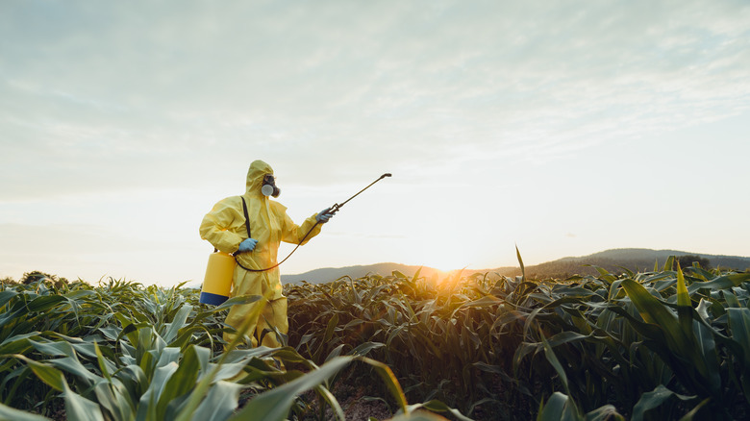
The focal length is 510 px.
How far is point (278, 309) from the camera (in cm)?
350.7
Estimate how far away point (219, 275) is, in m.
3.588
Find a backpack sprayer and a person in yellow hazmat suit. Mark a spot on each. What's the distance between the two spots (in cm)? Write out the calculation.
Backpack sprayer: at (229, 261), depth ≈ 363.6 cm
Person in yellow hazmat suit: at (258, 249), depth ≈ 377.5 cm
Offset across the image ≈ 19.1 cm
Depth offset = 377.5 − 363.6 = 13.9 cm
Distance = √(offset across the image² + depth offset²) = √(19.1² + 13.9²) = 23.6 cm
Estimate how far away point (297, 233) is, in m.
4.142
